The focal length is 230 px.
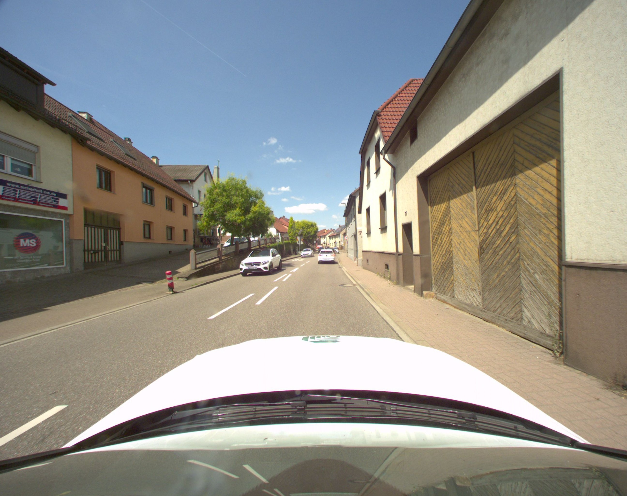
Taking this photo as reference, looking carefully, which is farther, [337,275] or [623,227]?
[337,275]

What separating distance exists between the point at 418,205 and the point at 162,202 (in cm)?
2045

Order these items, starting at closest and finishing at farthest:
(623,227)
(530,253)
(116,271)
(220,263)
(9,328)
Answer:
1. (623,227)
2. (530,253)
3. (9,328)
4. (116,271)
5. (220,263)

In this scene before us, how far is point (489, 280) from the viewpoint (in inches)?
174

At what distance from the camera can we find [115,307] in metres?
6.85

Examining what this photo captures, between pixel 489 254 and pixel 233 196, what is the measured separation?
56.5 ft

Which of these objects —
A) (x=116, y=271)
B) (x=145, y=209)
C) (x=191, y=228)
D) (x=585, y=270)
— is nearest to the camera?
(x=585, y=270)

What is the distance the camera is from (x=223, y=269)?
16370mm

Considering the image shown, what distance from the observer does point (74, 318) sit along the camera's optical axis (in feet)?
19.0

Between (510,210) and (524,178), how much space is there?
53 cm

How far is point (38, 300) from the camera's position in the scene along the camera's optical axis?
7.24 metres

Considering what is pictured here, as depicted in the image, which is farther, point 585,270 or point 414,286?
point 414,286

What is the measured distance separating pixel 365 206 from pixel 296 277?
21.3ft

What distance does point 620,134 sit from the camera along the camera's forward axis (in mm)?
2193

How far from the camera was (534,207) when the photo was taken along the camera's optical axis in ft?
11.2

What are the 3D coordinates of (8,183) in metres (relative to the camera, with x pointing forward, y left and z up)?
(8.81, 11.63, 2.35)

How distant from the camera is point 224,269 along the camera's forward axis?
16521 millimetres

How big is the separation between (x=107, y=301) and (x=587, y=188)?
1122 cm

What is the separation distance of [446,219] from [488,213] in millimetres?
1477

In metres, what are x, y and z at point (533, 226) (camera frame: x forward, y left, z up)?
(3.45, -3.18, 0.29)

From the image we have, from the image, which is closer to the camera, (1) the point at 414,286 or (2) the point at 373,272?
(1) the point at 414,286

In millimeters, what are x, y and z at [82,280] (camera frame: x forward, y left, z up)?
(10425, 10458, -1483)

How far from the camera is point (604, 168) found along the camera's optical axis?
7.57ft
